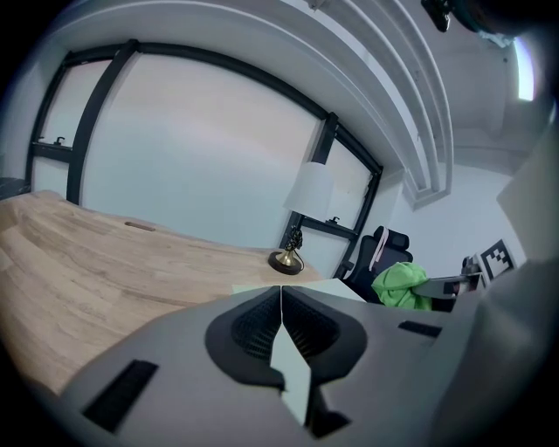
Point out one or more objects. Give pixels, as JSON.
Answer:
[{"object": "board", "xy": [302, 285]}, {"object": "cloth", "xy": [401, 285]}]

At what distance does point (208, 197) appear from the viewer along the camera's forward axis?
0.751 metres

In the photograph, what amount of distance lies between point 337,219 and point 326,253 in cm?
37.5

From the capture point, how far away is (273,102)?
2.305 feet

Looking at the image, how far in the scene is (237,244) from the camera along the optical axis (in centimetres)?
92.3

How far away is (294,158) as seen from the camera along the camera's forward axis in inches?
35.21

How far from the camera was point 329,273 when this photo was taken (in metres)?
1.486

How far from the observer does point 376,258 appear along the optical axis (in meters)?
1.019

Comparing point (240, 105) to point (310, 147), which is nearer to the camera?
point (240, 105)

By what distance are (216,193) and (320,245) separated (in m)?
1.004

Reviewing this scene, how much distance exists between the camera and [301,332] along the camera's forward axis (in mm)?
77

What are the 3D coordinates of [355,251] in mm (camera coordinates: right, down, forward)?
(872, 322, 1365)

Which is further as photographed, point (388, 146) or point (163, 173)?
point (388, 146)

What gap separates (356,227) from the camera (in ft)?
4.471

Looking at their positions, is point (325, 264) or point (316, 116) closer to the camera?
point (316, 116)

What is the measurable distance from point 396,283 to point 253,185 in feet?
2.772

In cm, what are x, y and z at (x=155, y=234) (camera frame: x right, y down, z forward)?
(-39.8, 3.5, 33.6)

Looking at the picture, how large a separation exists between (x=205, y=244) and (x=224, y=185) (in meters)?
0.478
